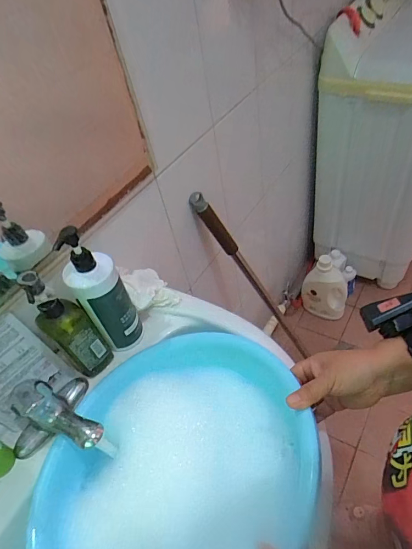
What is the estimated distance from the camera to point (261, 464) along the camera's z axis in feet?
1.445

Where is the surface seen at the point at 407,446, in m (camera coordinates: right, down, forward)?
(0.195, 0.166, 0.310)

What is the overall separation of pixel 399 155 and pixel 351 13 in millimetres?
396

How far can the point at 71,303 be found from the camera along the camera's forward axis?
504 mm

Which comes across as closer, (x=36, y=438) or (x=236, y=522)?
(x=236, y=522)

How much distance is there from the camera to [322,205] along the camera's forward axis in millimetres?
1319

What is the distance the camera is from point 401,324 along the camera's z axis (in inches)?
14.76

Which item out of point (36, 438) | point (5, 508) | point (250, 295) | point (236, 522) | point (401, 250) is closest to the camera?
point (236, 522)

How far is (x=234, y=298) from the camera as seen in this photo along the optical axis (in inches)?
48.35

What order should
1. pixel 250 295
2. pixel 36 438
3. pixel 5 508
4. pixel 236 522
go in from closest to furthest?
pixel 236 522 < pixel 5 508 < pixel 36 438 < pixel 250 295

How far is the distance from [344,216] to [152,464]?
3.860ft

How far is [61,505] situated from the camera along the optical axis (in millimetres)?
429

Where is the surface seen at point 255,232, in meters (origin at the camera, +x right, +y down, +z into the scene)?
(0.199, -0.159, 1.405)

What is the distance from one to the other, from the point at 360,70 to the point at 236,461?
1074 millimetres

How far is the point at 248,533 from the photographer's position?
394mm

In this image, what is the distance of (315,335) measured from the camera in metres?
1.505

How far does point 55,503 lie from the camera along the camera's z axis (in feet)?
1.411

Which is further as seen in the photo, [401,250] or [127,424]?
[401,250]

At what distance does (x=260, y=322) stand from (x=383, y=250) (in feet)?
1.960

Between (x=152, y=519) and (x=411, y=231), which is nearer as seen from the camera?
(x=152, y=519)

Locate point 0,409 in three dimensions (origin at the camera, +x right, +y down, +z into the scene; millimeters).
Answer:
(-275, 186, 500)

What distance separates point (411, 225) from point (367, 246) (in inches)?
7.47

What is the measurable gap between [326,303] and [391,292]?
37.0cm
